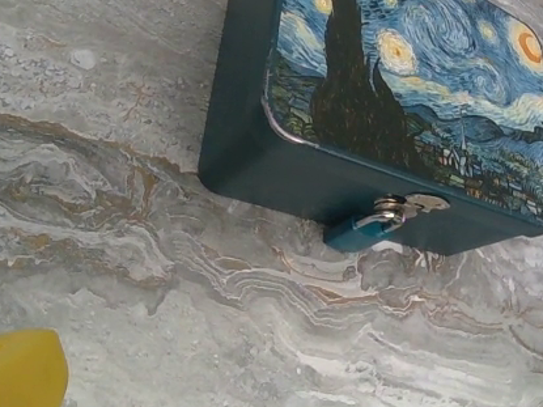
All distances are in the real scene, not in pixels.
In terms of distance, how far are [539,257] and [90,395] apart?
30.5 centimetres

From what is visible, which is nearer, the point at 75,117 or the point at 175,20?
the point at 75,117

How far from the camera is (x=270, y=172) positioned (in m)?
0.209

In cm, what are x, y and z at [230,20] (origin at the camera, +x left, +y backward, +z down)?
(2.1, -25.7, -9.3)

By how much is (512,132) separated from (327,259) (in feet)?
0.371

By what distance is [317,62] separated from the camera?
196 mm

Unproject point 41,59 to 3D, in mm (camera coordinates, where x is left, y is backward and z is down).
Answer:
(98, -219, -61)

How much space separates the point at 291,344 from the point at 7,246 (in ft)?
0.416

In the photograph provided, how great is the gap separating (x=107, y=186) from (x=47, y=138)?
31mm

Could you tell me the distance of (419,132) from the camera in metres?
0.214

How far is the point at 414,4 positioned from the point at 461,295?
0.173 meters

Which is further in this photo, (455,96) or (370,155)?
(455,96)

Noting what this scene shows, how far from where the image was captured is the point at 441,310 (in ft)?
0.974

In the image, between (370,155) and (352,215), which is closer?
(370,155)

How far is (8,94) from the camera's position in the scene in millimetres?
209

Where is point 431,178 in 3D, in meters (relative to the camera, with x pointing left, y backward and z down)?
(-0.067, -0.210, -0.010)

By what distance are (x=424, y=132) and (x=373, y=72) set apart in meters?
0.034

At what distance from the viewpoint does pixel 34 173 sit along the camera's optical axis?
0.207 meters

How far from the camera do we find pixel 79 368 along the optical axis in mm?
197

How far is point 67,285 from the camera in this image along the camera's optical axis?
0.203 meters

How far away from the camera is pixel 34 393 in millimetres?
91
